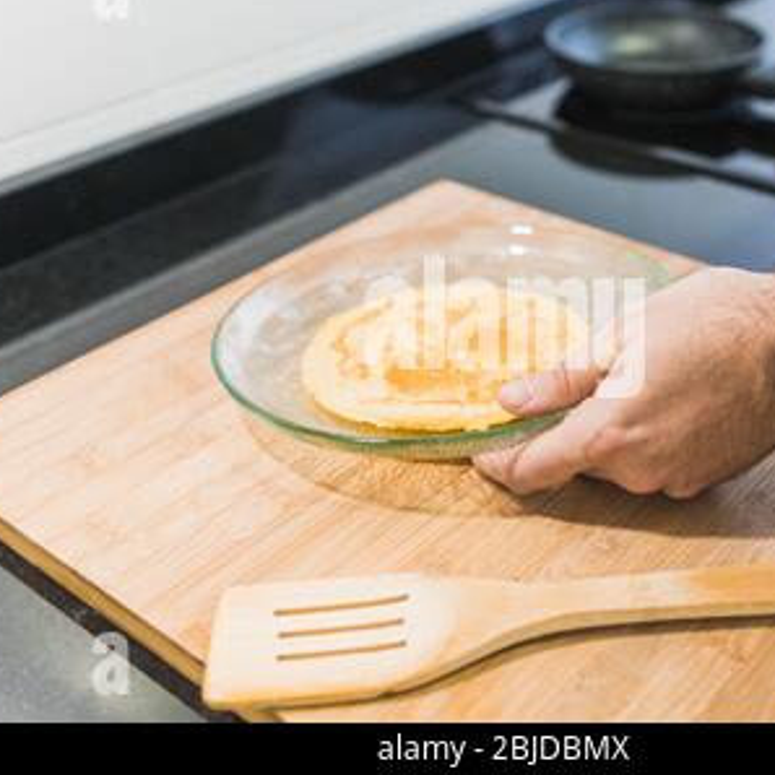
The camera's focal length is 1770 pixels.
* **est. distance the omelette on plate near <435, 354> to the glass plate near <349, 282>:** 9 cm
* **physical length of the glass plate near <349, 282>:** 22 cm
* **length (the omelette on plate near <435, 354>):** 13 cm
